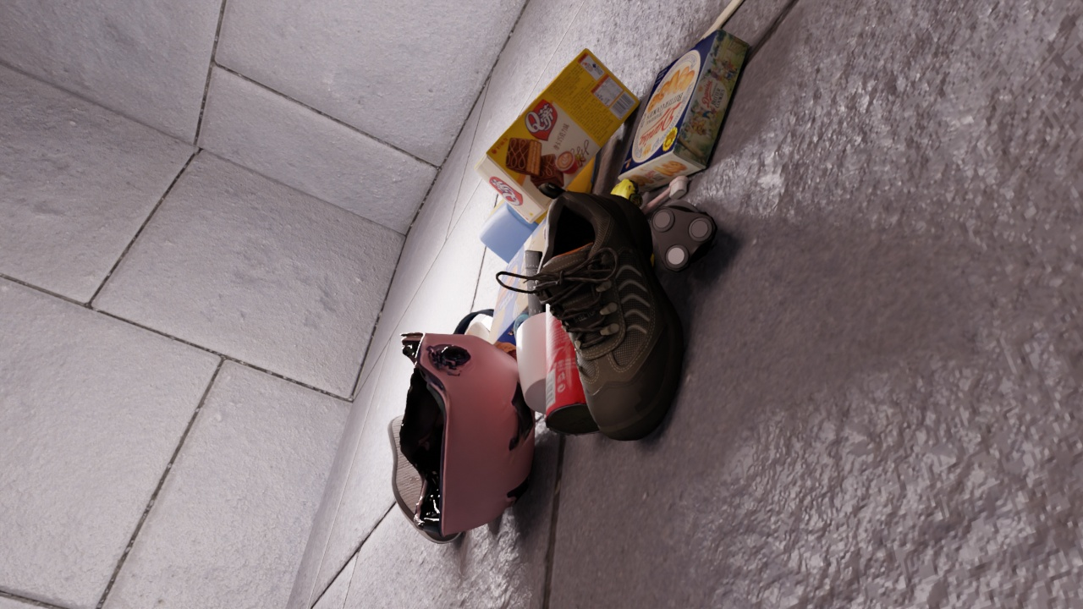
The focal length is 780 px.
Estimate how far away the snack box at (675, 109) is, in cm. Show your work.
Edge pixels: (717, 30), (658, 187)
Physical span parallel to the image plane: about 18.4 cm
Apparent span = sqrt((717 - 658)^2 + (187 - 30)^2) = 168 px
Distance from the camera = focal length * physical span / apparent span = 780 * 18.4 / 168 = 85.4 cm
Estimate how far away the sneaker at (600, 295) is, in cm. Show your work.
Edge pixels: (541, 186), (677, 388)
Physical span parallel to the image plane: about 20.9 cm
Apparent span = sqrt((677 - 541)^2 + (388 - 186)^2) = 244 px
Distance from the camera = focal length * physical span / apparent span = 780 * 20.9 / 244 = 66.8 cm
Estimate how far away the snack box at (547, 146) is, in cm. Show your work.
Edge pixels: (621, 82), (506, 203)
Physical span parallel to the image plane: about 22.5 cm
Apparent span = sqrt((621 - 506)^2 + (203 - 82)^2) = 167 px
Distance from the camera = focal length * physical span / apparent span = 780 * 22.5 / 167 = 105.1 cm
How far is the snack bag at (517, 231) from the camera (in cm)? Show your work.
Edge pixels: (489, 250), (599, 153)
Physical span parallel to the image plane: about 22.2 cm
Apparent span = sqrt((599 - 489)^2 + (250 - 153)^2) = 147 px
Distance from the camera = focal length * physical span / apparent span = 780 * 22.2 / 147 = 117.8 cm
